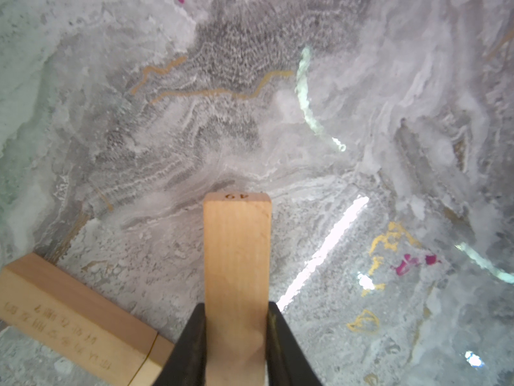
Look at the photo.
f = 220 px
1. how far to strafe and how far to raise or lower to aim at the tan wood building block at (236, 254)
Jog 0.0 cm to the right and 3.2 cm up.
